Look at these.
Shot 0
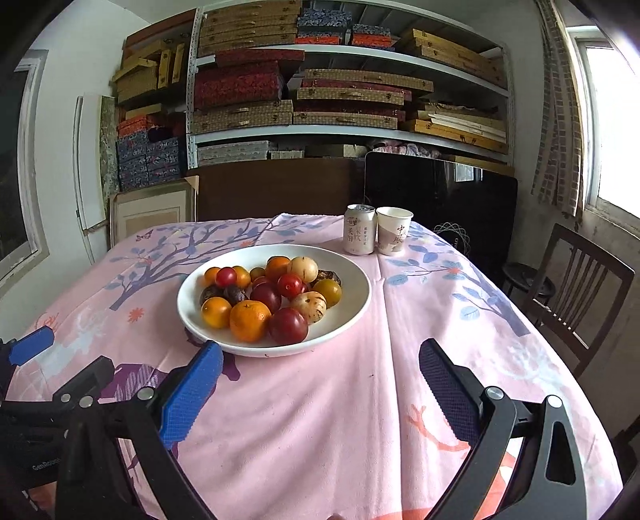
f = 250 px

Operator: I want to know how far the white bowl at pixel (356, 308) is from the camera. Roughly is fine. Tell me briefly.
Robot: Roughly 28 cm from the viewpoint.
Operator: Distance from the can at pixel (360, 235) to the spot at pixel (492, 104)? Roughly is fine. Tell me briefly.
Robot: approx 161 cm
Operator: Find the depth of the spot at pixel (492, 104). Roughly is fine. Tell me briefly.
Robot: Estimated at 105 cm.
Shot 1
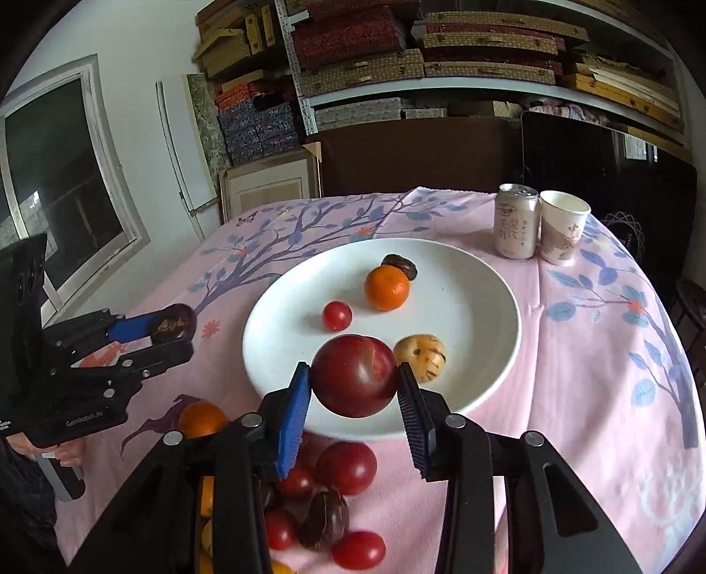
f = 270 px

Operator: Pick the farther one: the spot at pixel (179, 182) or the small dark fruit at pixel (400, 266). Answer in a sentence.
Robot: That's the spot at pixel (179, 182).
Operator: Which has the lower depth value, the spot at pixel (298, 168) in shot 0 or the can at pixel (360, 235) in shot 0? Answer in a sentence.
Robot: The can at pixel (360, 235) in shot 0 is nearer.
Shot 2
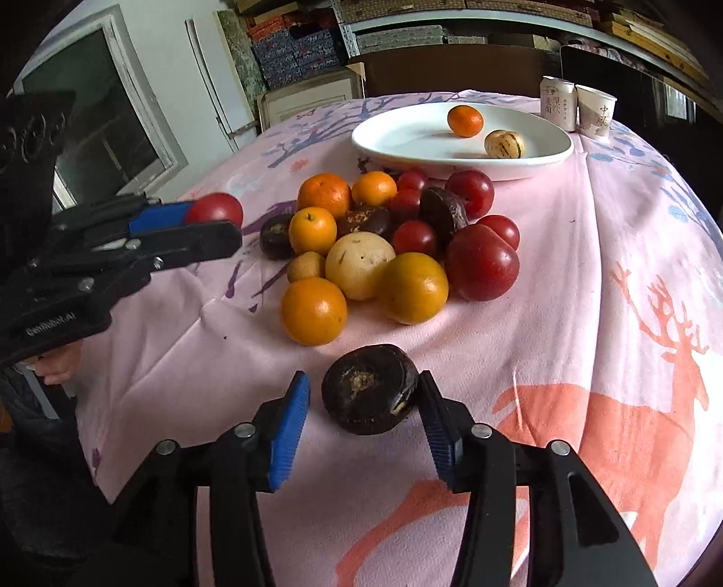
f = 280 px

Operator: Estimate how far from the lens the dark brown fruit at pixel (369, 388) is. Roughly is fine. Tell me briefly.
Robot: Around 11 cm.
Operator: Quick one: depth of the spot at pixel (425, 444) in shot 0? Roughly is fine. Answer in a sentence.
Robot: The camera is 15 cm from the spot at pixel (425, 444) in shot 0.
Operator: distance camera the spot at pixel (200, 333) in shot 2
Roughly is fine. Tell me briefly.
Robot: 18 cm or so.
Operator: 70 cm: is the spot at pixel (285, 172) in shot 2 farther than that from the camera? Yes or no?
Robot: No.
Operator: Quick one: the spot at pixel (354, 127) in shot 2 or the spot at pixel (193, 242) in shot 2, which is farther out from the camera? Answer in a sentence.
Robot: The spot at pixel (354, 127) in shot 2 sits farther back.
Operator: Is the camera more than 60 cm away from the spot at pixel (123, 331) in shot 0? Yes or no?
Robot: No.
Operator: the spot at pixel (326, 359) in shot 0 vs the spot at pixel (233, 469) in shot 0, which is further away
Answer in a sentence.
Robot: The farther one is the spot at pixel (326, 359) in shot 0.
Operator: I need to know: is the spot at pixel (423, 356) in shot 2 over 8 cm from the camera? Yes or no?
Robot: Yes.
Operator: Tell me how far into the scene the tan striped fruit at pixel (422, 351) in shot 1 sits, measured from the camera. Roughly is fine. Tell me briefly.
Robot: Estimated at 19 cm.
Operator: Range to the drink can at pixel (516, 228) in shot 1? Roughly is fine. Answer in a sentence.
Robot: I'd say 28 cm.
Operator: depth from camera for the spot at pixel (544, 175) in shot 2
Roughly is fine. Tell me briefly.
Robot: Roughly 21 cm from the viewpoint.
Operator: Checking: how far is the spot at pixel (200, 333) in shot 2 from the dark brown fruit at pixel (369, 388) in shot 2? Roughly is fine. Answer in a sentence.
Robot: They're about 14 cm apart.
